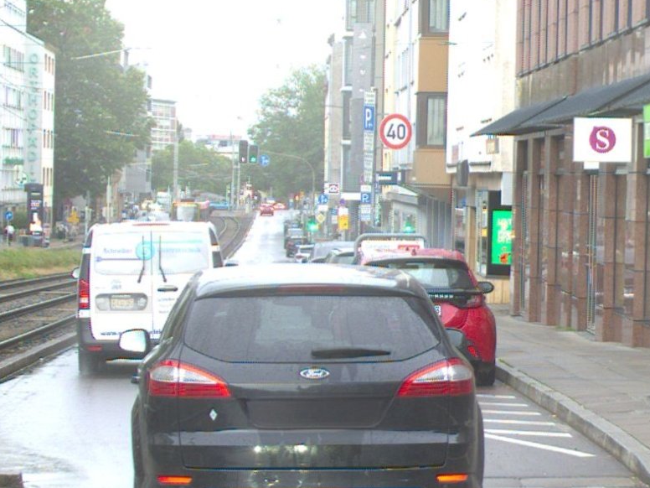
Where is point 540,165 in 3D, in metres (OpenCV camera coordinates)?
(4.69, -1.69, 62.33)

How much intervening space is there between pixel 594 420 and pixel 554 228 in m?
30.2

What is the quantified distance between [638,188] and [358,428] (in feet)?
94.7

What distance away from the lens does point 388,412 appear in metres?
13.7

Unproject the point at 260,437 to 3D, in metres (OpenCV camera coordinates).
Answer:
(-0.30, 0.91, 13.61)

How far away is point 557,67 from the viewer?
56.0 m

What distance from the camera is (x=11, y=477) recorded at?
18594 millimetres

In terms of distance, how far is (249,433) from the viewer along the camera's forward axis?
1369cm

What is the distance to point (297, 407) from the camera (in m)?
13.7

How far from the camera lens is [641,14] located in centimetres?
4211

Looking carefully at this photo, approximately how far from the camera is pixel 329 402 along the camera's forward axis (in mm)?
13671

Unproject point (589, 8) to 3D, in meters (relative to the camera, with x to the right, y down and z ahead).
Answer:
(4.57, -4.04, 49.57)

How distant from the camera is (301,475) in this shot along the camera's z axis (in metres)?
13.7

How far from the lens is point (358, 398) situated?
13606mm
